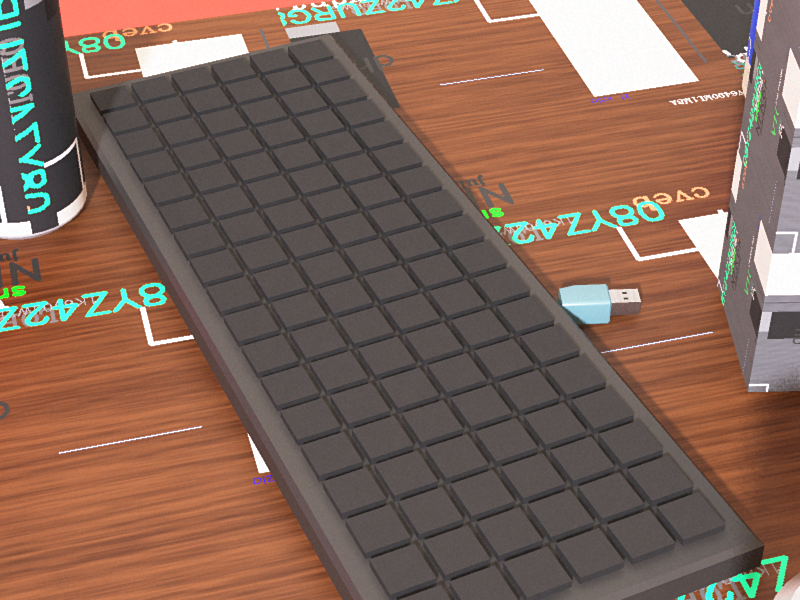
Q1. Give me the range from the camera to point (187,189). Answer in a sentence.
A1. That's 68.5 cm.

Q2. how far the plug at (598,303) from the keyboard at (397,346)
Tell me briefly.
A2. Around 8.4 cm, point to point.

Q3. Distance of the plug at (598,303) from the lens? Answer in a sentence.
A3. Its depth is about 63.8 cm.

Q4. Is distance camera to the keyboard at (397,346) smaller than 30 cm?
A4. No.

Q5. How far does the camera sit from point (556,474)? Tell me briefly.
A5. Approximately 55.8 cm.

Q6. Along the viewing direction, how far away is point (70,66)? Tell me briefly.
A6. About 79.2 cm from the camera.

